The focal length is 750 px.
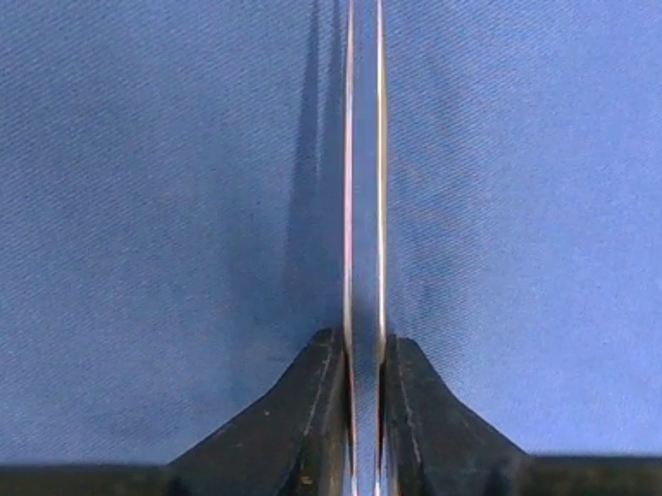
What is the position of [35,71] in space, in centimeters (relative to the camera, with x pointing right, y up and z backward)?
(-4.5, 2.7, -11.7)

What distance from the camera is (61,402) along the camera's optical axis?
0.451ft

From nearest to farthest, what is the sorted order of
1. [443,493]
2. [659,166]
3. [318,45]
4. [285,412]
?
[443,493] → [285,412] → [318,45] → [659,166]

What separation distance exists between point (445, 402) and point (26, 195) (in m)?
0.074

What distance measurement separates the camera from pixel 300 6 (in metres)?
0.122

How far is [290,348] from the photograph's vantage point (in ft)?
0.475

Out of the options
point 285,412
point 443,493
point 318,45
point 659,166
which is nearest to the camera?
point 443,493

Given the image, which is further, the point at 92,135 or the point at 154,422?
the point at 154,422

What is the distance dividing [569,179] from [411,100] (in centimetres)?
3.8

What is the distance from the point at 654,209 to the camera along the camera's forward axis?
0.152 metres

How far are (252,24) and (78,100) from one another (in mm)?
30

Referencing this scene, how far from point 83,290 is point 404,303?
2.34 inches

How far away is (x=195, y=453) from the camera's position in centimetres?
8.9

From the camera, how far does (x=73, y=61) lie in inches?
4.64

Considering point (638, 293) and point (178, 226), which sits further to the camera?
point (638, 293)

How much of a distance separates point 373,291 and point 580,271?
0.045 m

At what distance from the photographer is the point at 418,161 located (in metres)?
0.137

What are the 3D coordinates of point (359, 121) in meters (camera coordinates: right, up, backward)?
(0.005, 0.022, -0.131)

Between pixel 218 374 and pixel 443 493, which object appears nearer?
pixel 443 493

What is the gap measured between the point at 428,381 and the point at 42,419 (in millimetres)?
72

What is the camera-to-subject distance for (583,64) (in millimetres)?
137

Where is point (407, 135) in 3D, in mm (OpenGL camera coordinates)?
(14, 20, -134)

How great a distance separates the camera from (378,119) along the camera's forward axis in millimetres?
132
